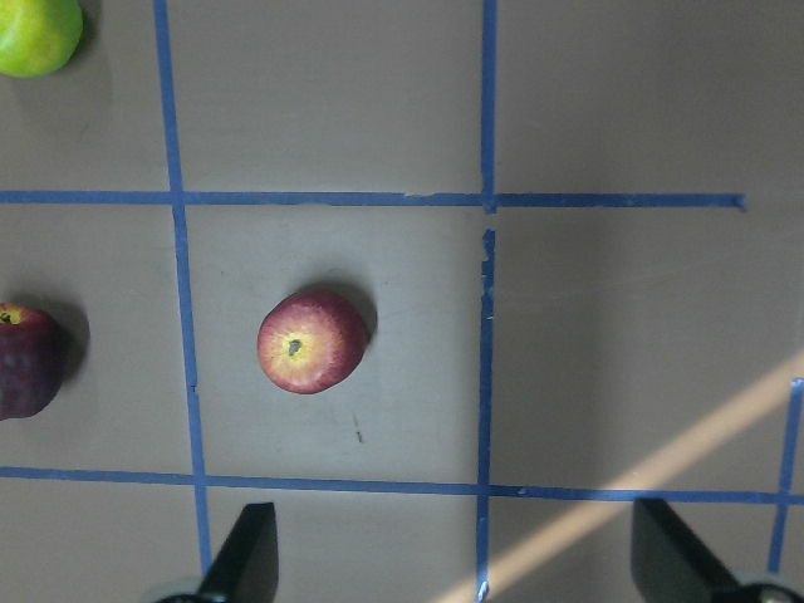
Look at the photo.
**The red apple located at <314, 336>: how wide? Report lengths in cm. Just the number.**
8.0

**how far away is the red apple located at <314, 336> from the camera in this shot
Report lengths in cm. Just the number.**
40.7

